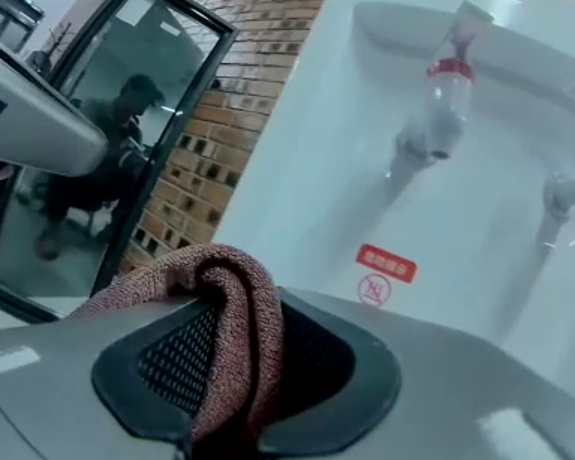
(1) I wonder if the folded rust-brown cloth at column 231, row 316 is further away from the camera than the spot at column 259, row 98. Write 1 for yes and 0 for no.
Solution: 0
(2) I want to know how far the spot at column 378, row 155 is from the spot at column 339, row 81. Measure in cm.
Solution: It's about 5.3 cm.
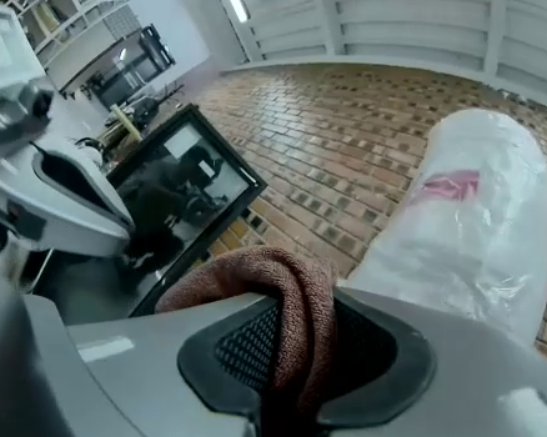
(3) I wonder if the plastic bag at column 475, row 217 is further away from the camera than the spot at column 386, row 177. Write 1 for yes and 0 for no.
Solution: 0
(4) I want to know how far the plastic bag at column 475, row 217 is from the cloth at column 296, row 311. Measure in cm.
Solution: It's about 18.6 cm.
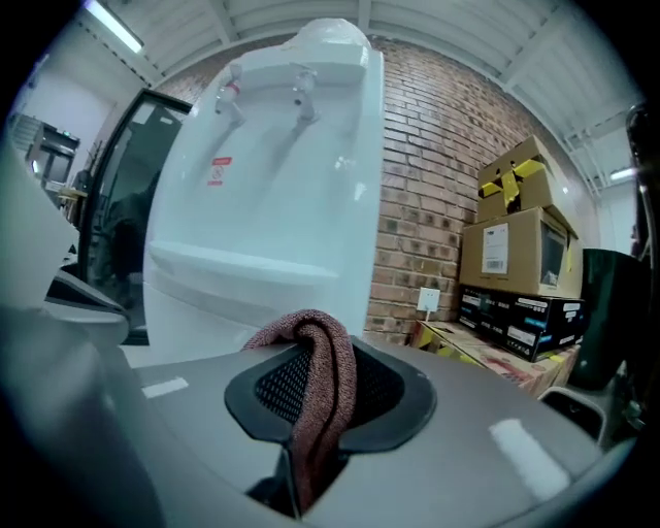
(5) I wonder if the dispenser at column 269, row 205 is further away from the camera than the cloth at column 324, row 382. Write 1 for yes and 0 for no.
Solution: 1
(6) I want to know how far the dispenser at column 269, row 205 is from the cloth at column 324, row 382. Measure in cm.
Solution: It's about 16.9 cm.
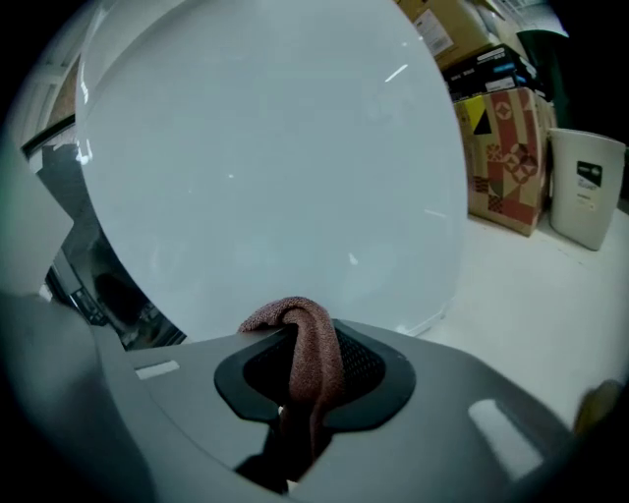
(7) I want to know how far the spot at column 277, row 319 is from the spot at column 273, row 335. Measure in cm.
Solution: It's about 1.2 cm.
